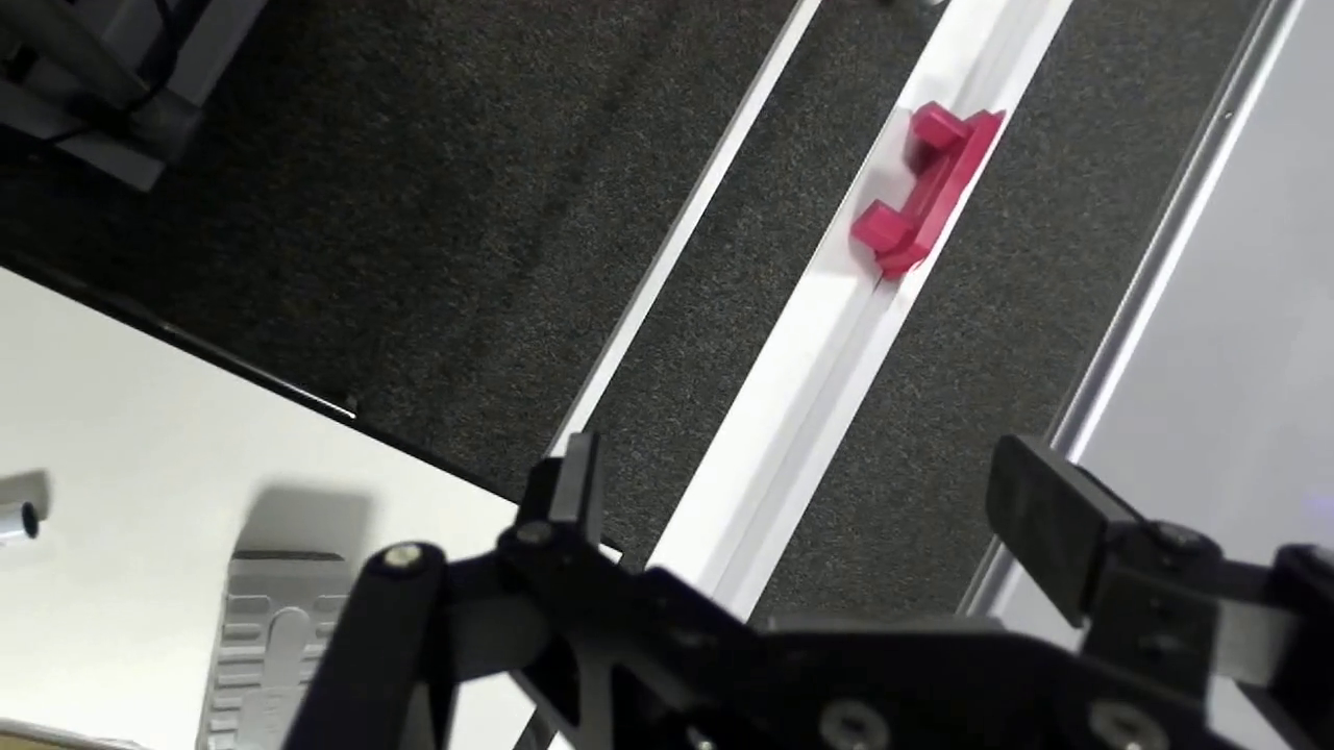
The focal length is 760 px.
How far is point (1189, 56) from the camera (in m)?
1.623
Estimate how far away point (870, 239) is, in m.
0.579
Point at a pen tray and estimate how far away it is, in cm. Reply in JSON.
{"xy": [787, 417], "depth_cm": 56.0}
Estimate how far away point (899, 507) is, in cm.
147.9
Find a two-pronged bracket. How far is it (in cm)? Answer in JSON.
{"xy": [945, 195], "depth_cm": 56.7}
